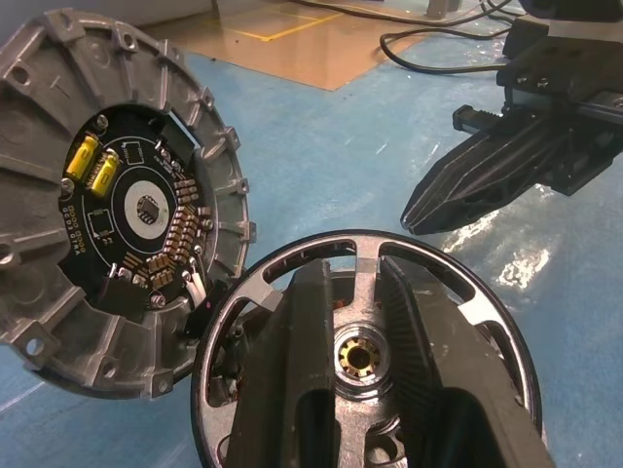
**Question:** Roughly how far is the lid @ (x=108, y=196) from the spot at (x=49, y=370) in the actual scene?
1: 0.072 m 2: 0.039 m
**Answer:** 2: 0.039 m

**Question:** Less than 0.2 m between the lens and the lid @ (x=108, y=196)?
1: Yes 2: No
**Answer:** 1: Yes

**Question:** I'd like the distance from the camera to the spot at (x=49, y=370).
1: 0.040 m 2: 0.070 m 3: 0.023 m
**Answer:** 2: 0.070 m

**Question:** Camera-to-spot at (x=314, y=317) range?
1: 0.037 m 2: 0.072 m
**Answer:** 2: 0.072 m

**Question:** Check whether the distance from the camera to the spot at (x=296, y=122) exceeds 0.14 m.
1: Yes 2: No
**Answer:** 1: Yes

